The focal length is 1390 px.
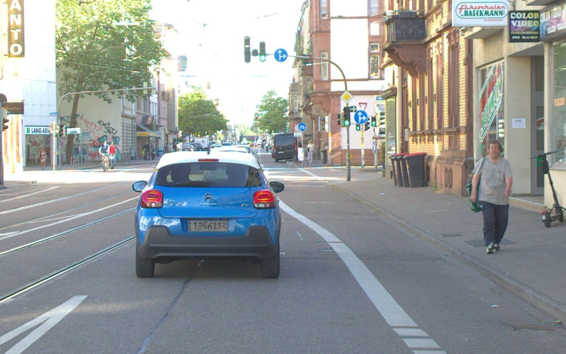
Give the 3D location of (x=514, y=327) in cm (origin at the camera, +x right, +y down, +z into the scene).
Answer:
(206, 133, 1240)

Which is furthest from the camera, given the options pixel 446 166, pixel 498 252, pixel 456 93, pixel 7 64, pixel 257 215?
pixel 7 64

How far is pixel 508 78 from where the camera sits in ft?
105

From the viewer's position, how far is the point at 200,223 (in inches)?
609

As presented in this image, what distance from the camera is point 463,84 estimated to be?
126ft

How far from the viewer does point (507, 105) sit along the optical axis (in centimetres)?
3225

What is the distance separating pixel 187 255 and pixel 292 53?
4369 centimetres

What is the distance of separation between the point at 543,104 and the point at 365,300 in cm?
1699

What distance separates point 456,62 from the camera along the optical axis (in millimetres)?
39526

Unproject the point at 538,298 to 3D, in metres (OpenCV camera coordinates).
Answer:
(2.66, 1.26, 14.55)

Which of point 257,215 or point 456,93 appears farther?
point 456,93

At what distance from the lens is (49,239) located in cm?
2201

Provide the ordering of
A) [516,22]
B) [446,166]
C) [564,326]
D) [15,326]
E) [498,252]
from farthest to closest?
[446,166] → [516,22] → [498,252] → [564,326] → [15,326]

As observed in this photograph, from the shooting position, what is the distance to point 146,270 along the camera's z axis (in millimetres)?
15816

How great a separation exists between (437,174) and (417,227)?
1786 centimetres

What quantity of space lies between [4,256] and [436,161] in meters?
26.7

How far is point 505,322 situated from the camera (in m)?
12.8

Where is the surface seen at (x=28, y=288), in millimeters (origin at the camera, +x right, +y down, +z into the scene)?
(-2717, 1181, 14872)

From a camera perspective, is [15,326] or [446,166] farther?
[446,166]

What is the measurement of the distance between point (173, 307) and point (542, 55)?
18545 millimetres

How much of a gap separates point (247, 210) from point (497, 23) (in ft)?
48.6

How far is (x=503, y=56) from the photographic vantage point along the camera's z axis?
3248cm

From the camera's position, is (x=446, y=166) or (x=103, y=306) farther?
(x=446, y=166)
